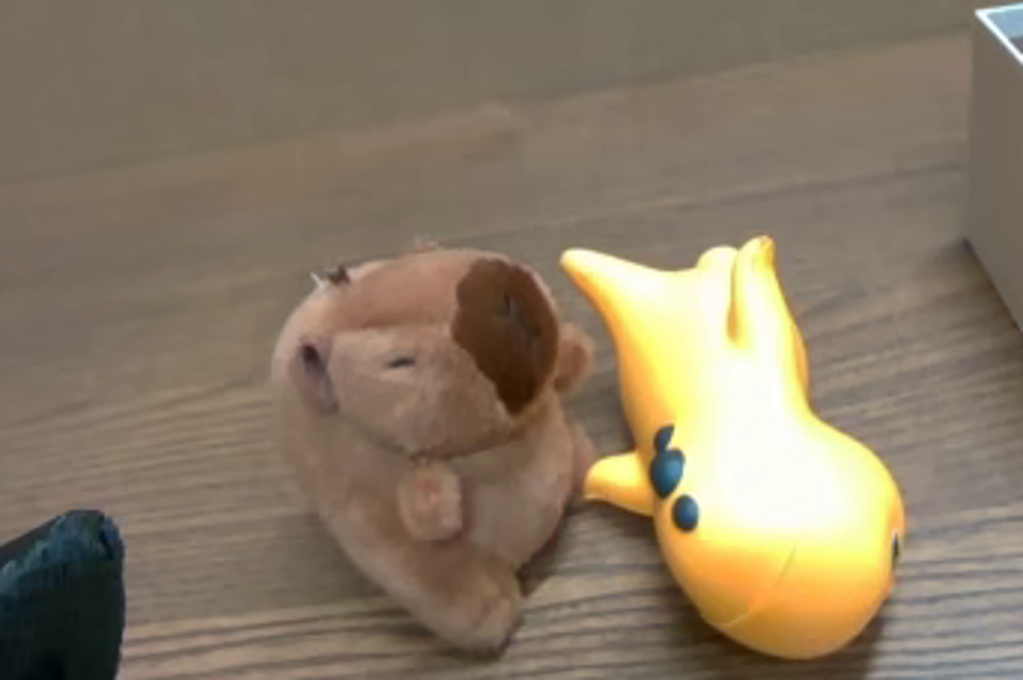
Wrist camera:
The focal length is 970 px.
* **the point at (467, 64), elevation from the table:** 30 mm
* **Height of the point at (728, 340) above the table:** 64 mm
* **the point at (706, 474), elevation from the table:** 60 mm
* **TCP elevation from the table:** 164 mm
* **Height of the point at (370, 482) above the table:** 58 mm
